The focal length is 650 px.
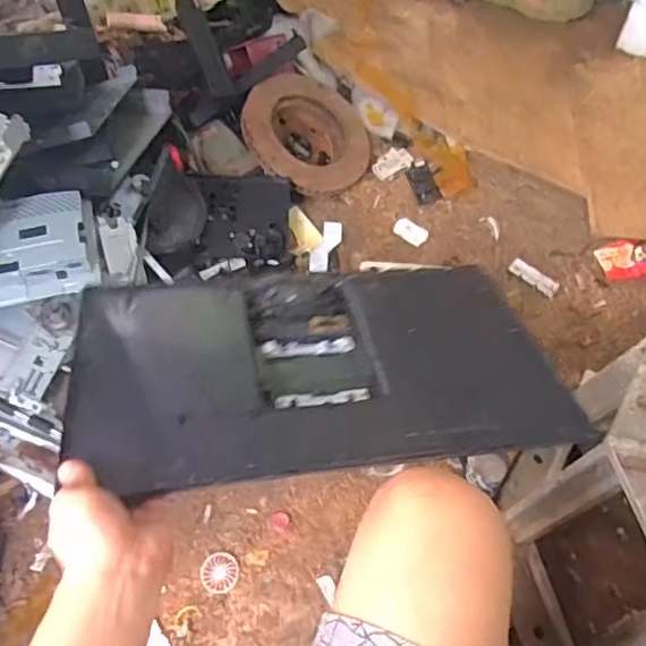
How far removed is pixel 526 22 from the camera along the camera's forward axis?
1518mm

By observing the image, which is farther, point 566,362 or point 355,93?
point 355,93

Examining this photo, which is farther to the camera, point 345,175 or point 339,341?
point 345,175

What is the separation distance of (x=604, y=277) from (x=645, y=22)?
23.22 inches

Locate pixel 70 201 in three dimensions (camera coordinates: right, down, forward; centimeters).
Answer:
(-35.9, -17.3, 93.0)

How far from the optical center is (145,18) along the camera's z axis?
3.993 ft

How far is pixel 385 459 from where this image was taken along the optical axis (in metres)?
0.507

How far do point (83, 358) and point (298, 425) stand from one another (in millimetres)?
210

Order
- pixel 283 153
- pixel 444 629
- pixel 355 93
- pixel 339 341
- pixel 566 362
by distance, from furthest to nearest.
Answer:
pixel 355 93, pixel 283 153, pixel 566 362, pixel 339 341, pixel 444 629

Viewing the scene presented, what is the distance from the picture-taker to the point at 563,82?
4.412 ft

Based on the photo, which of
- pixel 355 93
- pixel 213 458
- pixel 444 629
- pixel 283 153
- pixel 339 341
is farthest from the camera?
pixel 355 93

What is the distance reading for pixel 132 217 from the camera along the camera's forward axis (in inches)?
39.85

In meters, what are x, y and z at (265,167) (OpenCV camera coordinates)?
(-0.100, -0.273, 1.145)

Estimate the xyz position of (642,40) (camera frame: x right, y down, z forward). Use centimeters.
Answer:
(65.9, -58.4, 135.2)

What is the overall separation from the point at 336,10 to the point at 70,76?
0.652 metres

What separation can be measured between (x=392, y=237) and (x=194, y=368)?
2.229 ft

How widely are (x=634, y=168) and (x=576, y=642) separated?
84.2cm

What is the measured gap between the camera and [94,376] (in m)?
0.575

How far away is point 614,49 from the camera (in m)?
1.405

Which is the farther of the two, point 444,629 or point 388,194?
point 388,194

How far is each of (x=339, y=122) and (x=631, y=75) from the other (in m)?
0.626

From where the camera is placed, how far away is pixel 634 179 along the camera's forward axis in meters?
1.214

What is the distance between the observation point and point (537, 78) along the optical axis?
53.49 inches
